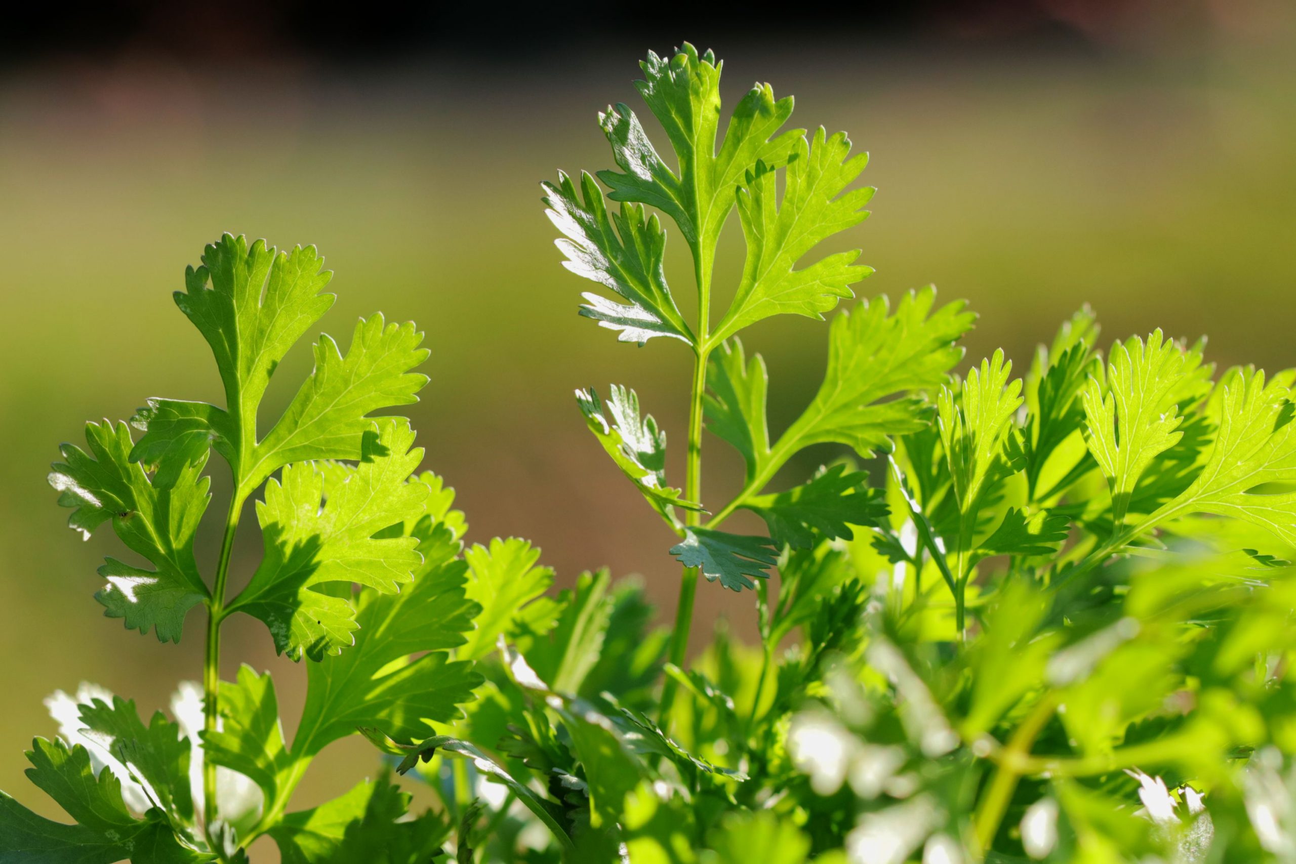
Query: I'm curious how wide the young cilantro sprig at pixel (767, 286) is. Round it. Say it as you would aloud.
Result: Five centimetres
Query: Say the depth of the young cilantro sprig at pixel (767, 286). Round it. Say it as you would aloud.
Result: Twenty-one centimetres
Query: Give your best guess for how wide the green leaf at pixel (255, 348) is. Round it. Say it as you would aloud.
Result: Four centimetres
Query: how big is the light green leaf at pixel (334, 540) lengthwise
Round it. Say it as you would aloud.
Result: Three centimetres
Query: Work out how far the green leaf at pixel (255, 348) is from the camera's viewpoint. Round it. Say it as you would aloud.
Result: Nineteen centimetres
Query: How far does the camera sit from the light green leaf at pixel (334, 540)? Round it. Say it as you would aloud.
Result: Nineteen centimetres
